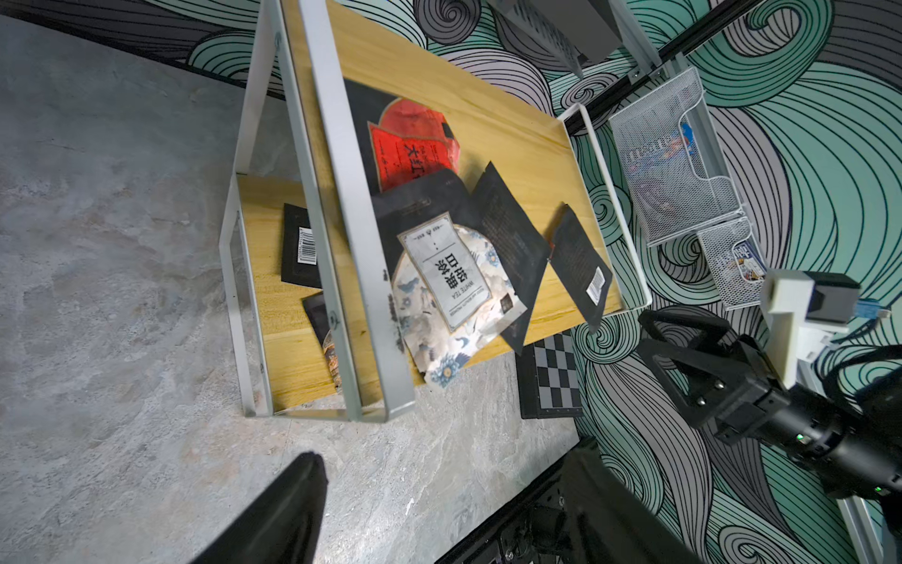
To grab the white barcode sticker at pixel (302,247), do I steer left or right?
left
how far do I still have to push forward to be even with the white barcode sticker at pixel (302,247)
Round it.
22 cm
